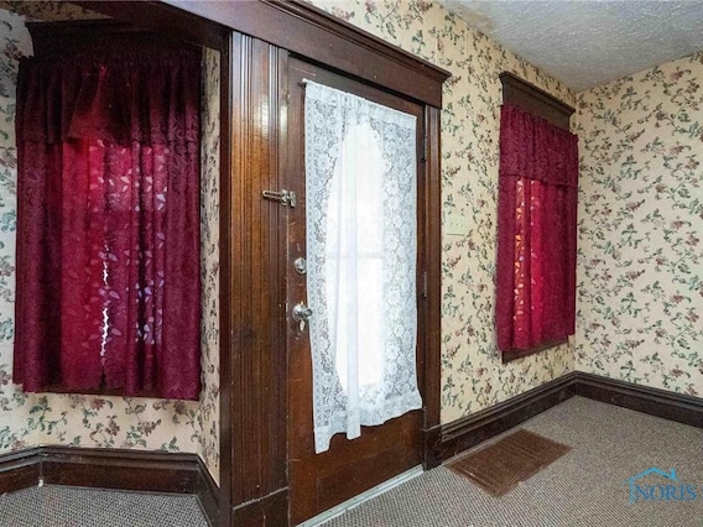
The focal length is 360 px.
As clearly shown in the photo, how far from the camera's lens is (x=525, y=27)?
197 cm

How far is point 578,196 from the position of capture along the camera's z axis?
110 inches

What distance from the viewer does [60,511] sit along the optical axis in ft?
5.04

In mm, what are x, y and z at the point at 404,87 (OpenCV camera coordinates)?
(252, -837, 1681)

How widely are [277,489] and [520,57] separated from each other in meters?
2.77

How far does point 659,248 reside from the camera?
7.79 ft

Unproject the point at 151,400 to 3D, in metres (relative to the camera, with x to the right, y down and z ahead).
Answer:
(-0.92, 0.63, 1.68)

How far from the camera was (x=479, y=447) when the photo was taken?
6.61 ft

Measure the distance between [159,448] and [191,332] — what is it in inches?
23.5

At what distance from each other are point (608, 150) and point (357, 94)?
2.18 meters

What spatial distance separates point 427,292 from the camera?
1.80 metres

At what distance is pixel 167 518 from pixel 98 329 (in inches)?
33.1

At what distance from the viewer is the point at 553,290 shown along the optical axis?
249 cm

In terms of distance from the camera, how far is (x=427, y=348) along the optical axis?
1807 mm

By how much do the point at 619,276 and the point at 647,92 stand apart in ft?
4.29

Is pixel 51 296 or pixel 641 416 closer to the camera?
pixel 51 296

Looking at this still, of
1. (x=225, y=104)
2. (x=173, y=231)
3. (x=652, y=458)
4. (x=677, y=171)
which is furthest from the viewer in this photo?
(x=677, y=171)

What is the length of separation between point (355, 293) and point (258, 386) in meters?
0.53

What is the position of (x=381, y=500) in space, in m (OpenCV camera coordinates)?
(0.14, 1.06, 1.59)

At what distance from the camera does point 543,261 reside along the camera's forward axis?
240 centimetres

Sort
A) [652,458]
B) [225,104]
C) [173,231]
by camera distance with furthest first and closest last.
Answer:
[652,458]
[173,231]
[225,104]

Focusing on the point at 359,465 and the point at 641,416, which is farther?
the point at 641,416

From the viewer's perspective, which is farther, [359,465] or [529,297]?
[529,297]
